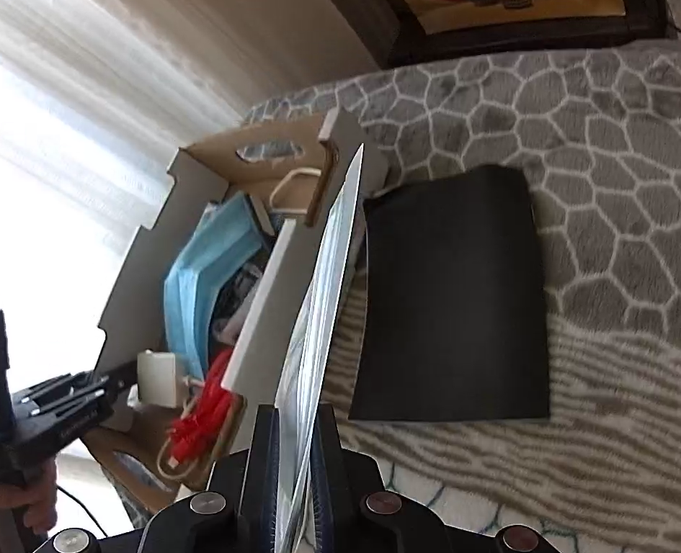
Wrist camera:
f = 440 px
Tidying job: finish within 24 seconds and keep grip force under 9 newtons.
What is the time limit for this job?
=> 24 seconds
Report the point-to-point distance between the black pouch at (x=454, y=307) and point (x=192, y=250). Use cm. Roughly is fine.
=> 20
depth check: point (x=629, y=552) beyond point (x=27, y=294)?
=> no
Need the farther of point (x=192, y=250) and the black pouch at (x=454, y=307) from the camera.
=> point (x=192, y=250)
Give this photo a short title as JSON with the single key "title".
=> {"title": "Gripper Holding a Clear Item Near an Open Box"}
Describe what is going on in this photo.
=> A gripper holds a thin, shiny, see-through item above a surface covered with patterned grey and beige fabric. An open cardboard box of mixed items, including a blue face mask and a red bundle, sits beside a flat black item. At the left, a hand is partly visible near another black device, with bright curtains behind.
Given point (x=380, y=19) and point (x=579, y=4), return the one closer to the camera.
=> point (x=579, y=4)
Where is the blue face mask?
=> It is in the open cardboard box.
